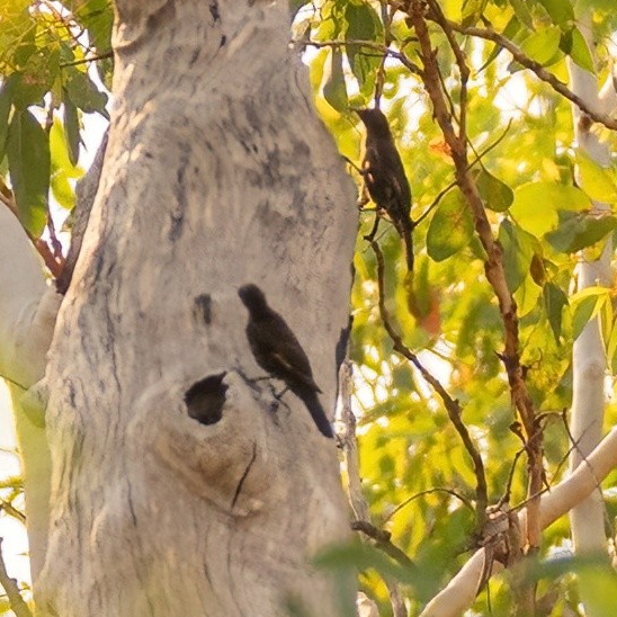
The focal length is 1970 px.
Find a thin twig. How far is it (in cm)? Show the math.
Pixel: (438, 391)
Edge pixels: (370, 242), (485, 521)
Span in the image = √((485 - 370)² + (521 - 242)²) = 302 px
Physical span ≈ 38.0 cm
Distance = focal length × physical span / span in the image = 1970 × 38.0 / 302 = 247.9 cm
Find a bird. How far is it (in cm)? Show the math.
Pixel: (386, 178)
Edge pixels: (368, 109), (411, 270)
Span in the image = √((411 - 368)² + (270 - 109)²) = 167 px
Physical span ≈ 19.2 cm
Distance = focal length × physical span / span in the image = 1970 × 19.2 / 167 = 226.5 cm
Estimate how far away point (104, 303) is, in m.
1.807
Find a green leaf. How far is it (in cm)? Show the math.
Pixel: (29, 170)
Edge pixels: (24, 109), (35, 237)
Span in the image = √((35 - 24)² + (237 - 109)²) = 128 px
Physical span ≈ 15.6 cm
Distance = focal length × physical span / span in the image = 1970 × 15.6 / 128 = 240.1 cm
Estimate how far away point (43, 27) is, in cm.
248.9
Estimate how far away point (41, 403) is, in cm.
181.4
